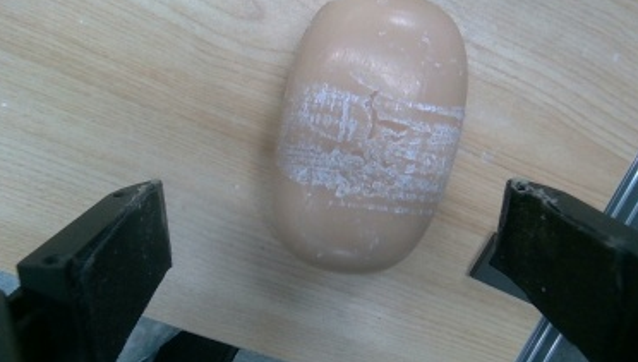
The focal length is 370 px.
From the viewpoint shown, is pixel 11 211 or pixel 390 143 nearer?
pixel 390 143

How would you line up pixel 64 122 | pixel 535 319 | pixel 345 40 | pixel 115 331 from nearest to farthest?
pixel 115 331
pixel 345 40
pixel 64 122
pixel 535 319

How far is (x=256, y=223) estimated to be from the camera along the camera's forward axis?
0.143 m

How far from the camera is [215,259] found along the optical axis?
145mm

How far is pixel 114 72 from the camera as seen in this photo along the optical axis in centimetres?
12.8

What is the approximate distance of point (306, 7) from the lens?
0.127m

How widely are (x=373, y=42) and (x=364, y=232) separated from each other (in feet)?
0.186

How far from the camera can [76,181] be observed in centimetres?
13.5

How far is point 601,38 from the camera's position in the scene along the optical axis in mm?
135

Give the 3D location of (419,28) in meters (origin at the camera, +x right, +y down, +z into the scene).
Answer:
(0.029, -0.044, 0.108)

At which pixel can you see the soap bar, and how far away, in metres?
(373, 129), 0.110 metres

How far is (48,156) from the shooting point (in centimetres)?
13.3

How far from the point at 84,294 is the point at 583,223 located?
8.8 cm

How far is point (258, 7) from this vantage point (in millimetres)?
126

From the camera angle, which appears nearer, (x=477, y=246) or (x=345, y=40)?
(x=345, y=40)

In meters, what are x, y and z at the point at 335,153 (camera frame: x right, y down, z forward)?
(0.005, -0.008, 0.112)

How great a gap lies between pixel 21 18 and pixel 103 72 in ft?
0.100

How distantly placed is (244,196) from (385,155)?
0.187 feet
